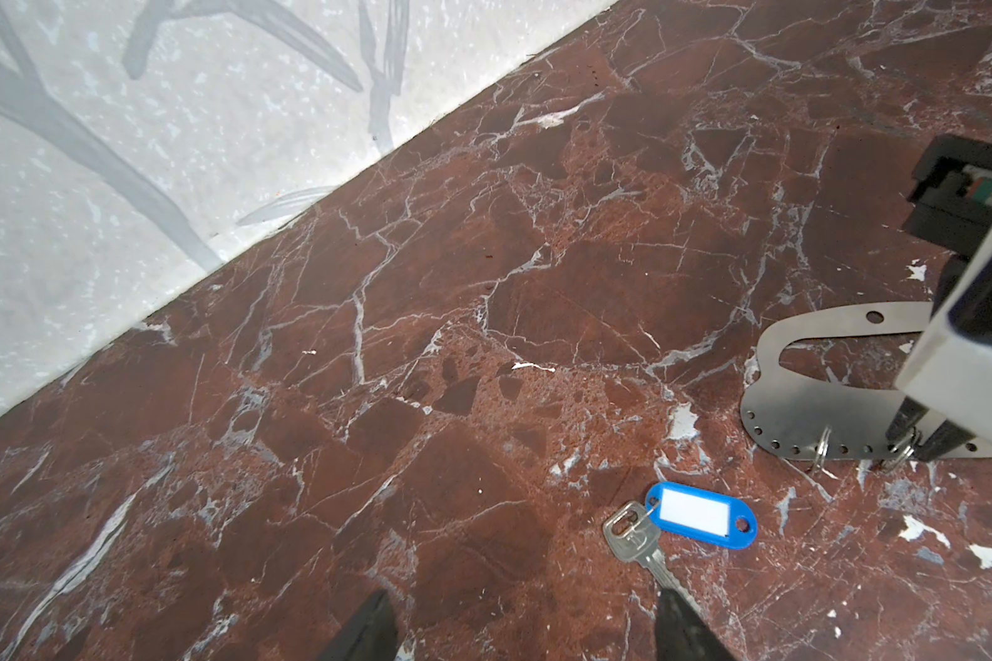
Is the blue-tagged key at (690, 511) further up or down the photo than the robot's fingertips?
The blue-tagged key at (690, 511) is further up in the photo.
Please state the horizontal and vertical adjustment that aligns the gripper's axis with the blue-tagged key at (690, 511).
Move the gripper 8.1 centimeters to the right and 5.6 centimeters down.
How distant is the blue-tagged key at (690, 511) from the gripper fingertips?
Roughly 13.2 centimeters.
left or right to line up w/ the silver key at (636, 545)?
For the silver key at (636, 545), it's right.
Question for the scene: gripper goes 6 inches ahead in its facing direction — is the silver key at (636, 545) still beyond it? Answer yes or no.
no
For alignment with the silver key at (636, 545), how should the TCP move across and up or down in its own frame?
Aligning the claw with the silver key at (636, 545) in the end effector's frame takes 5.4 centimeters to the right and 6.9 centimeters down.
